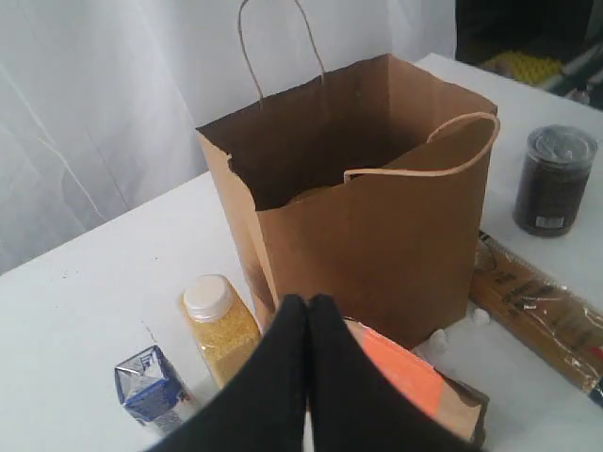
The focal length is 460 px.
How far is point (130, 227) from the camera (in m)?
0.757
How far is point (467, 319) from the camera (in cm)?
53.5
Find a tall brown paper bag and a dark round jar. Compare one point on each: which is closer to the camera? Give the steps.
Tall brown paper bag: pixel (382, 239), depth: about 37.4 cm
Dark round jar: pixel (558, 164), depth: about 53.7 cm
Comparison: 37.4 < 53.7
Answer: tall brown paper bag
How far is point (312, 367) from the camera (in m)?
0.088
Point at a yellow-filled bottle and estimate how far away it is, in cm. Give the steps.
Location: (222, 324)
Opposite edges: (196, 340), (249, 312)
Apparent size = sqrt((249 - 196)^2 + (340 - 312)^2) = 60 px
Real size: about 5.2 cm
Distance = focal length * real size / apparent size = 460 * 5.2 / 60 = 39.9 cm
